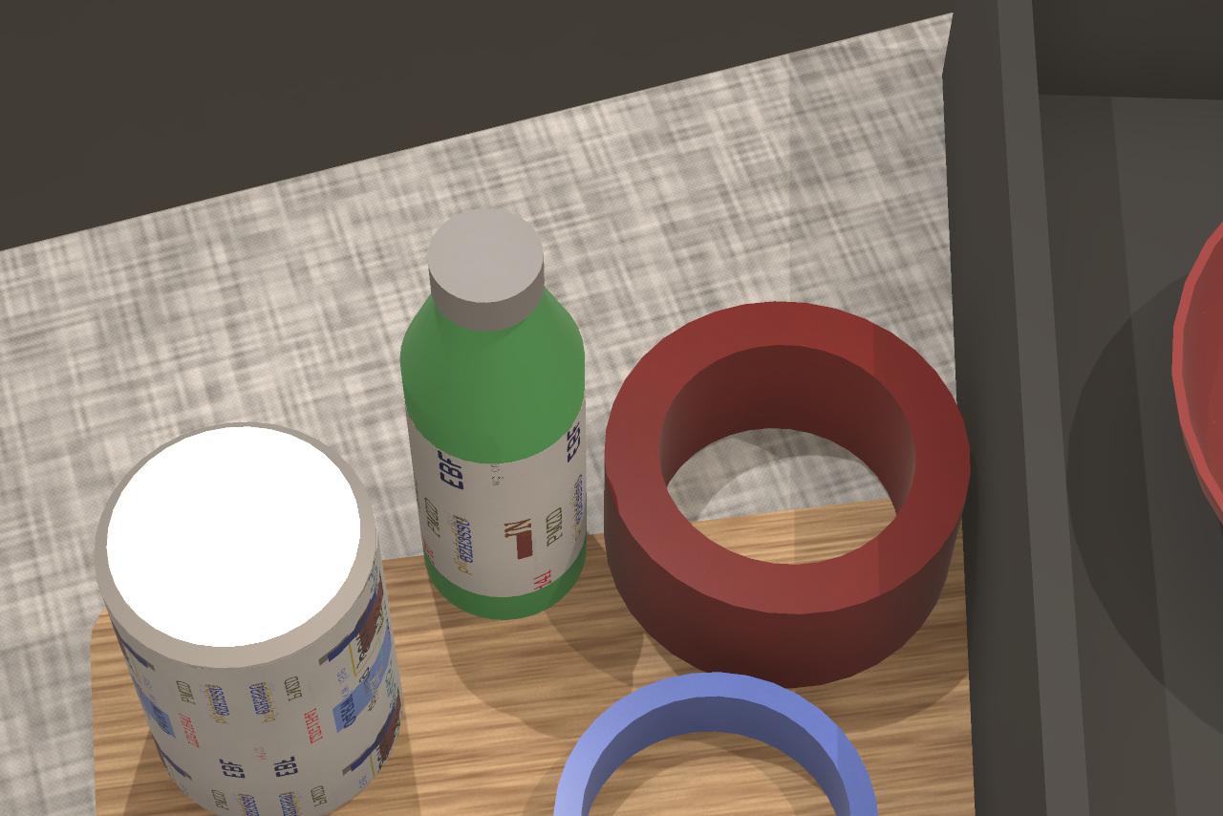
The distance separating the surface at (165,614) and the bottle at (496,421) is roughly 10.1 centimeters.
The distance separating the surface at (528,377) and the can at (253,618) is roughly 9.6 centimeters.
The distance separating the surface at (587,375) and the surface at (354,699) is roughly 17.1 centimeters.
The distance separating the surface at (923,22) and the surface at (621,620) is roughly 26.5 centimeters.
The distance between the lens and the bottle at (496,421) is 66.9 centimeters.
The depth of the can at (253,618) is 63.9 centimeters.
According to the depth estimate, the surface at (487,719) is 74.4 centimeters from the camera.
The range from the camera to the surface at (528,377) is 66.4 centimeters.
